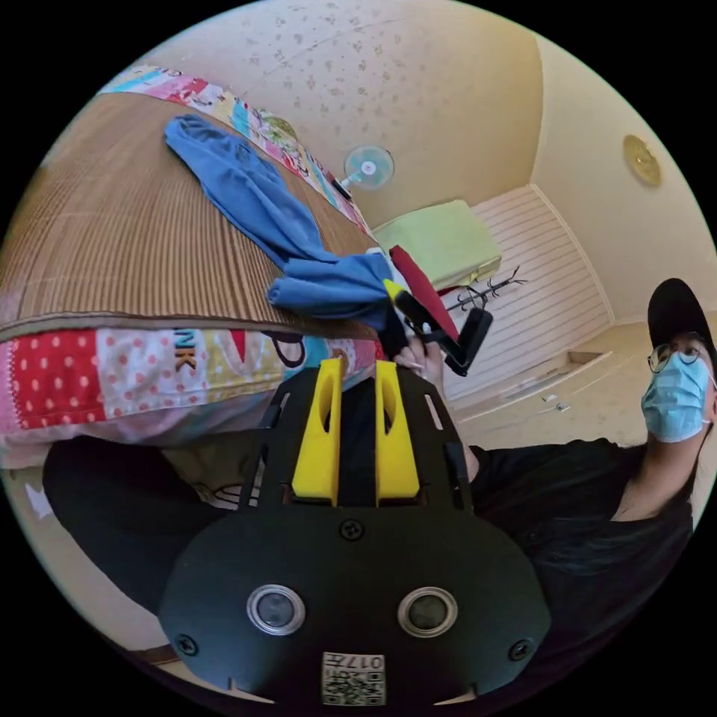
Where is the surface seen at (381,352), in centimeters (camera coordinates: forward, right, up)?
(70.2, 6.4, 4.2)

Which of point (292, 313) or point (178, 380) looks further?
point (292, 313)

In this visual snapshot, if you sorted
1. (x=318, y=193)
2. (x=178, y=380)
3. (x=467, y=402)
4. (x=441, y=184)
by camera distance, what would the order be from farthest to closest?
(x=467, y=402) > (x=441, y=184) > (x=318, y=193) > (x=178, y=380)

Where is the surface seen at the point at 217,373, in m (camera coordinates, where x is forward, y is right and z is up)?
(0.228, -0.181, -0.010)

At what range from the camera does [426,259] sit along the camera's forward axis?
2323 millimetres

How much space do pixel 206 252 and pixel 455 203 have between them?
10.425ft

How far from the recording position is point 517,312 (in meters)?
2.34

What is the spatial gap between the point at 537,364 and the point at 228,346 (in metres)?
3.31

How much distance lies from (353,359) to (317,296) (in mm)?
242

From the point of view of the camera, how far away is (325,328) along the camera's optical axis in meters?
0.45

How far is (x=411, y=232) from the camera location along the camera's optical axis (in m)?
2.35

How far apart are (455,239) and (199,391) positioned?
114.40 inches

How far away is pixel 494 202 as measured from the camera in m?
2.21

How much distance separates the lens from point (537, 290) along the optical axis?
217.6 cm

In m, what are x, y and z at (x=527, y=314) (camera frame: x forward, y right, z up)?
(2.279, 2.246, 0.697)

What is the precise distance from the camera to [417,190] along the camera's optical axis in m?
1.98

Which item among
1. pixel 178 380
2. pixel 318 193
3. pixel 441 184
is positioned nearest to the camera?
pixel 178 380

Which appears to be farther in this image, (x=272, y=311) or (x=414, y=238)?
(x=414, y=238)

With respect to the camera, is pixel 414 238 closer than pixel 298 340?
No

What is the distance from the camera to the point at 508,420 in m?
1.43

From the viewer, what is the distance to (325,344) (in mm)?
433

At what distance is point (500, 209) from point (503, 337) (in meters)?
1.97

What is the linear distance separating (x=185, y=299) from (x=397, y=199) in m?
2.76
